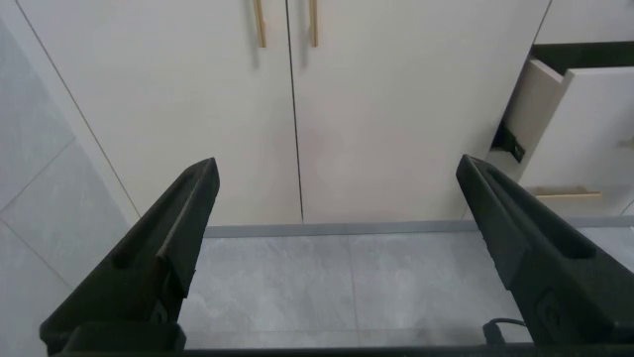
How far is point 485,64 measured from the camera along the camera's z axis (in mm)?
573

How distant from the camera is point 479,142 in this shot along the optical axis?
0.69 m

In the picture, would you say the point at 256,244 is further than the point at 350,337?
Yes

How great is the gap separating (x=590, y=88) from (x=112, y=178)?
0.91 meters

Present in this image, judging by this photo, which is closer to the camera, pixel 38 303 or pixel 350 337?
pixel 38 303

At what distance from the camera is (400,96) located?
609mm

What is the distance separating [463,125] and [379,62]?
23.0cm

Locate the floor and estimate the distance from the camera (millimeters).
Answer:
(346, 288), 844 millimeters

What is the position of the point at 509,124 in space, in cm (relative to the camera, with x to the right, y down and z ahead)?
(39.7, -12.0, 65.9)

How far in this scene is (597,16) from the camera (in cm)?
52.3

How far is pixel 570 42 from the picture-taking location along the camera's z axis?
0.55 metres

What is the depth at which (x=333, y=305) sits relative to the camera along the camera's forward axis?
2.665 feet

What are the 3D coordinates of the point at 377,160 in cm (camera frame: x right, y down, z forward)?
(13.5, -5.0, 71.1)

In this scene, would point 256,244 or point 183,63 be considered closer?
point 183,63

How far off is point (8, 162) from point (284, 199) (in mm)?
497

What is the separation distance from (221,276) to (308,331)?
0.28 meters

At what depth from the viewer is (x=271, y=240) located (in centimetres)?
94.6

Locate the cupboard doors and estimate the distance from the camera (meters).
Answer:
[287,99], 0.603 meters

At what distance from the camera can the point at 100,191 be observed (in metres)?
0.70
